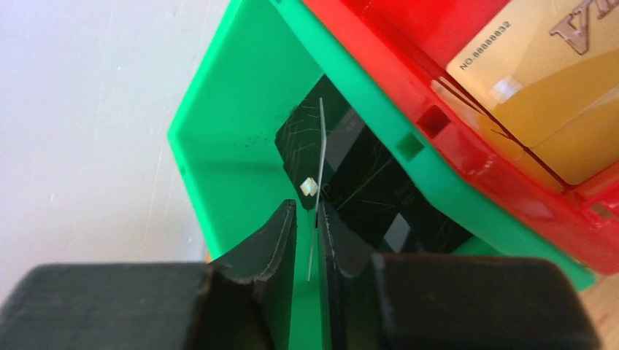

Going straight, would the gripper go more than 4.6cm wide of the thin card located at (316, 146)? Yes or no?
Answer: No
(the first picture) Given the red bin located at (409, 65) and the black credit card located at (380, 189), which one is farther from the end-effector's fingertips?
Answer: The red bin
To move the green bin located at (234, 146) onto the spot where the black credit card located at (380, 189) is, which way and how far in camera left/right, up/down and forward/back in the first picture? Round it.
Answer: Right: 9cm / down: 3cm / back: 4cm
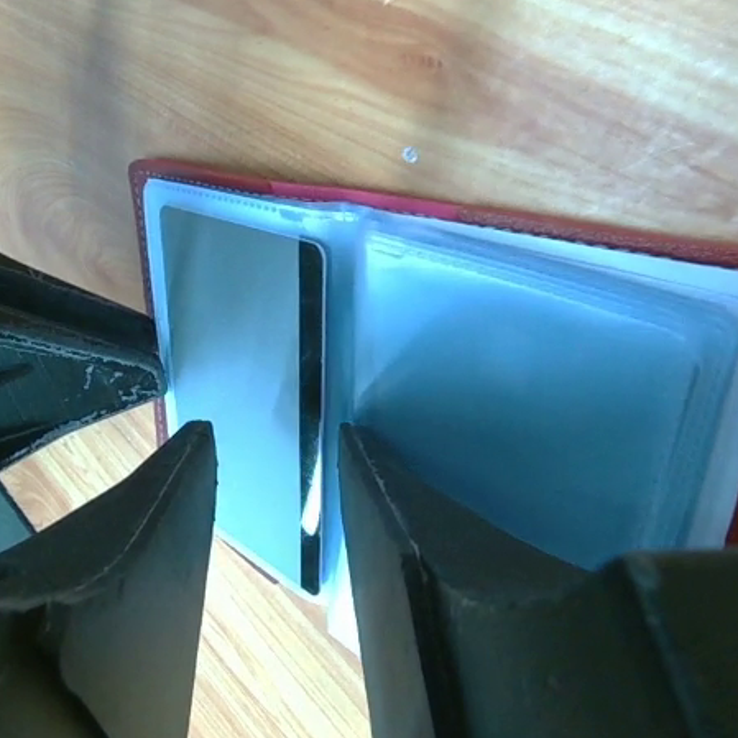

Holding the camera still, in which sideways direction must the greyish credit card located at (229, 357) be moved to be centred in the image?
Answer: Right
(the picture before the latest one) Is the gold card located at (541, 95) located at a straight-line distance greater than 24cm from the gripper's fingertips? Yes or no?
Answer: No
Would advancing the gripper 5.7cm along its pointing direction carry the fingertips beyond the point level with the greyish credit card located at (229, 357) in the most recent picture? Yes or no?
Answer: Yes
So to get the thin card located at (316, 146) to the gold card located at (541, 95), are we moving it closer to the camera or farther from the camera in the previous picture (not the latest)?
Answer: Closer
